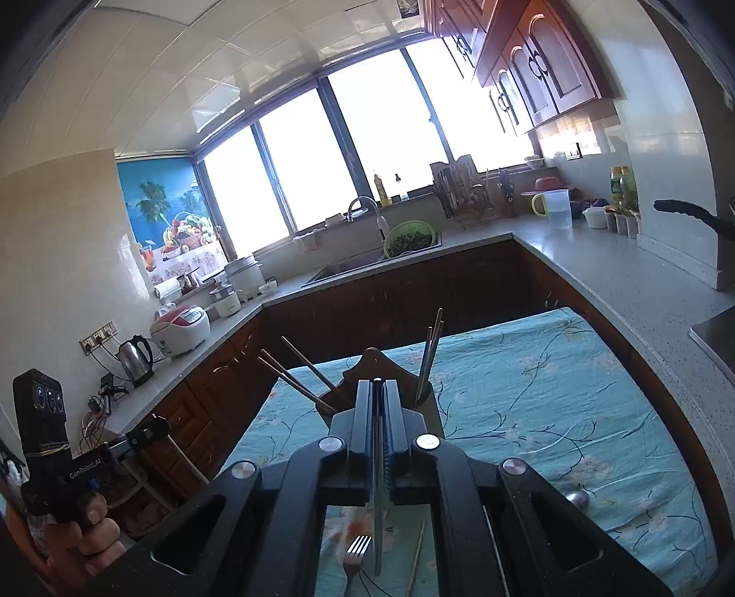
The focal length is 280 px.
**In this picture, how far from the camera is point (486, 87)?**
Approx. 49.1 in.

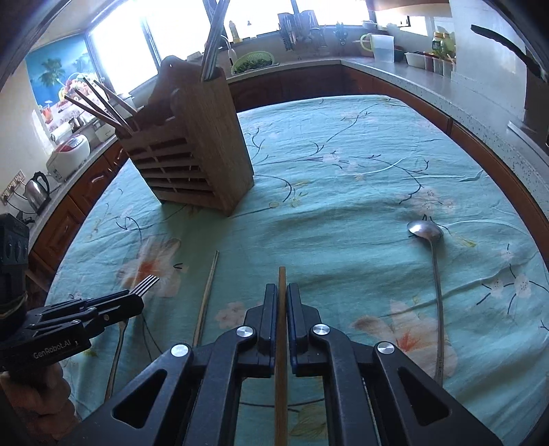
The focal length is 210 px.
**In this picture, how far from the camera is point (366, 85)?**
Approx. 25.4 in.

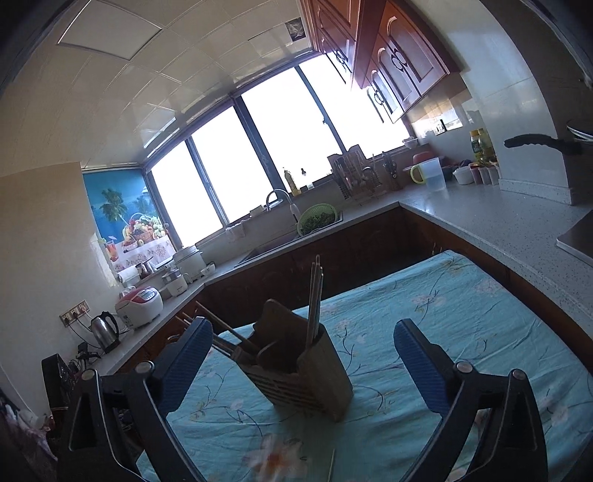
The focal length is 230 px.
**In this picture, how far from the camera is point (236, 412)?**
Approx. 13.9 in.

